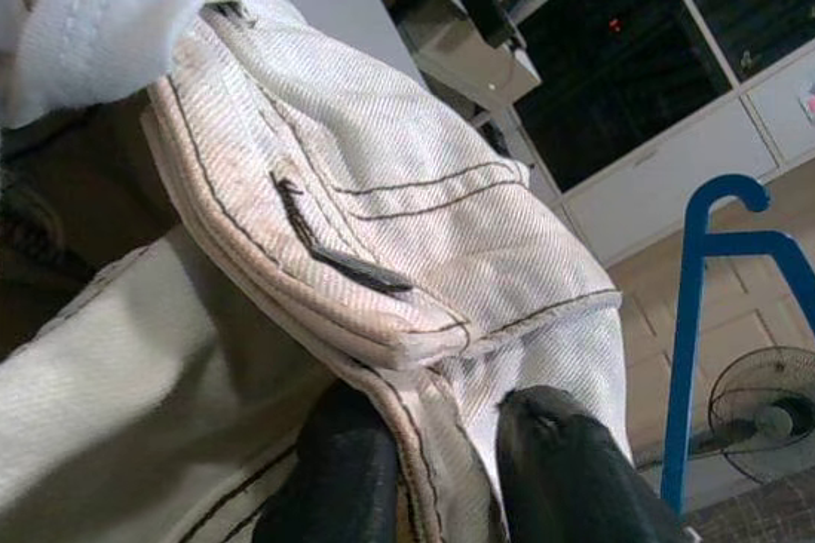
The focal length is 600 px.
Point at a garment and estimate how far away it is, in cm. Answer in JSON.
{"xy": [403, 189], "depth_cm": 13.1}
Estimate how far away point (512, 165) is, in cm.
15.3
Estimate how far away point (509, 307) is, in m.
0.12
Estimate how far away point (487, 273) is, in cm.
12.4
